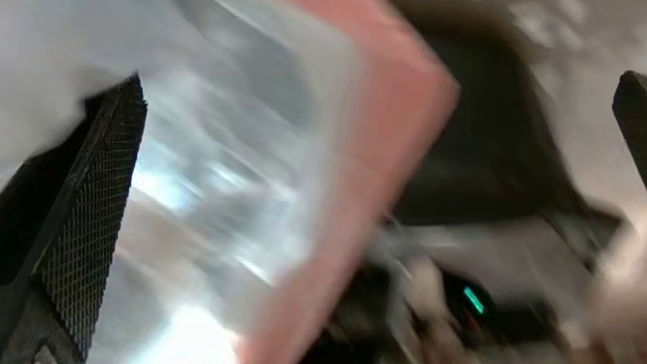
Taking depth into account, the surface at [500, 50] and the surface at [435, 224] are 0.264 metres apart.
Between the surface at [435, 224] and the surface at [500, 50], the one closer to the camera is the surface at [435, 224].
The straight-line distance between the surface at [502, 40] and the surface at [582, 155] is 0.406 metres.
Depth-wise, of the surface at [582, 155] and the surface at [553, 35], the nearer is the surface at [553, 35].
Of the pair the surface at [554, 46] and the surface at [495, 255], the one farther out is the surface at [554, 46].
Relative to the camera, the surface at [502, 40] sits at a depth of 0.629 metres.
